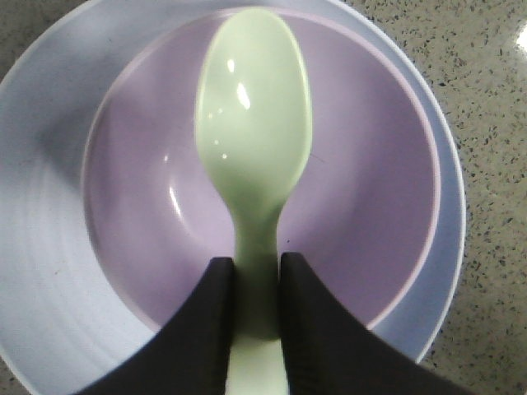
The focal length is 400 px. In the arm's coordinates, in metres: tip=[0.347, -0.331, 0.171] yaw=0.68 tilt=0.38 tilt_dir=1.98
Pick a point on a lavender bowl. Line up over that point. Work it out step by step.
Lavender bowl: at (359, 216)
Going straight down, the gripper lands at: (256, 280)
Error right in the picture ≈ 0.058 m
Error up in the picture ≈ 0.012 m
Picture right, in the arm's axes = (cos(yaw), sin(yaw)) = (cos(0.68), sin(0.68)) = (0.778, 0.629)
Picture up, in the arm's axes = (-sin(yaw), cos(yaw)) = (-0.629, 0.778)
Move = error right × picture right + error up × picture up = 0.058 × (0.778, 0.629) + 0.012 × (-0.629, 0.778) = (0.038, 0.046) m
New position = tip + move = (0.347, -0.331) + (0.038, 0.046) = (0.385, -0.285) m
Distance to move = √(0.038² + 0.046²) = 0.060 m
Lined up already (within 0.02 m)? 0.060 ≥ 0.02, so no
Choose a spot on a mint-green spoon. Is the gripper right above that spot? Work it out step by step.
Mint-green spoon: at (253, 104)
Going straight down, the gripper lands at: (256, 280)
Error right in the picture ≈ -0.001 m
Error up in the picture ≈ 0.053 m
Picture right, in the arm's axes = (cos(yaw), sin(yaw)) = (cos(0.68), sin(0.68)) = (0.778, 0.629)
Picture up, in the arm's axes = (-sin(yaw), cos(yaw)) = (-0.629, 0.778)
Move = error right × picture right + error up × picture up = -0.001 × (0.778, 0.629) + 0.053 × (-0.629, 0.778) = (-0.034, 0.041) m
New position = tip + move = (0.347, -0.331) + (-0.034, 0.041) = (0.313, -0.290) m
Distance to move = √((-0.034)² + 0.041²) = 0.053 m
Lined up (within 0.02 m)? 0.053 ≥ 0.02, so no
